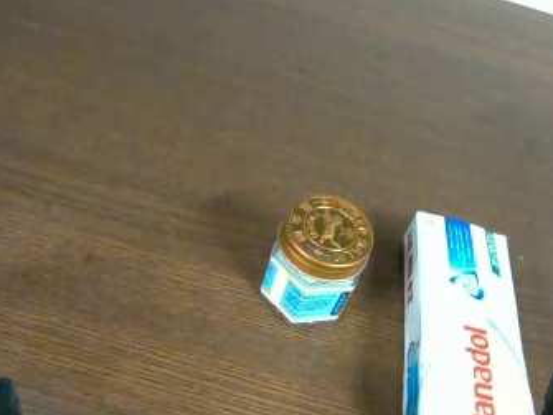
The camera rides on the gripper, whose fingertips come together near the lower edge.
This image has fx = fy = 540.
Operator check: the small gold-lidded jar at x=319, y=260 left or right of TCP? My answer: right.
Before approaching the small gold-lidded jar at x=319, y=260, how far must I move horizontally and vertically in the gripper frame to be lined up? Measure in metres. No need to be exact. Shift 0.01 metres to the right and 0.04 metres down.
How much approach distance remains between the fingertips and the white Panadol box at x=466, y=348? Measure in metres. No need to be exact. About 0.11 metres, forward only.
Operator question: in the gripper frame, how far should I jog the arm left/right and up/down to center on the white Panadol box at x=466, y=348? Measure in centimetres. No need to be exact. In the tool frame, pointing the fingers straight at the white Panadol box at x=466, y=348 calls for a shift of 8 centimetres to the right and 8 centimetres down.
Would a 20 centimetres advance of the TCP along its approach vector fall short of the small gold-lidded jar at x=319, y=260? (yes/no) no
